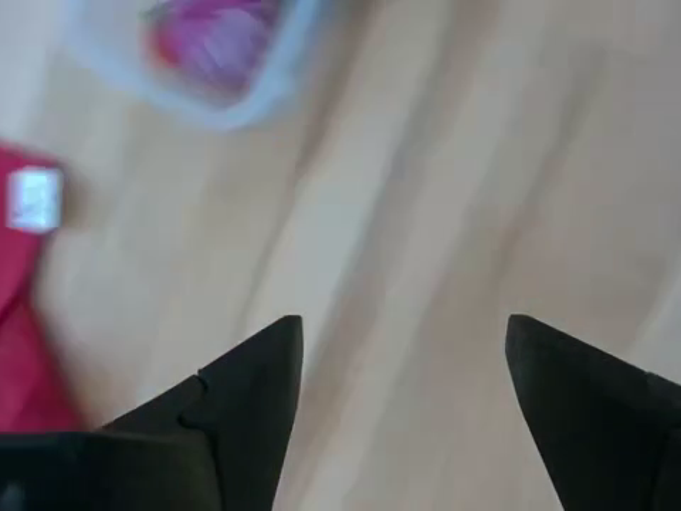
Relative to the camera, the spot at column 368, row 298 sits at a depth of 0.239 meters.
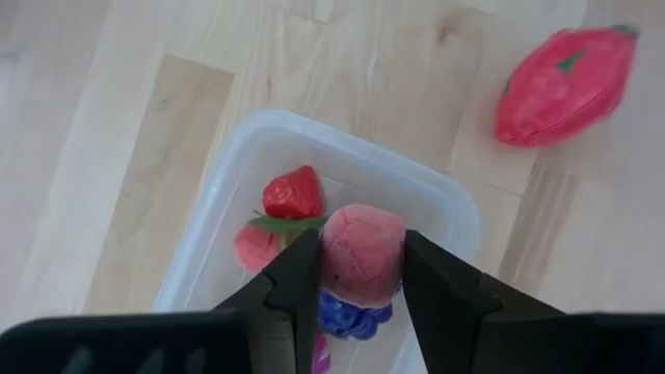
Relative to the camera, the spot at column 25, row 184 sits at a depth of 0.219 meters.
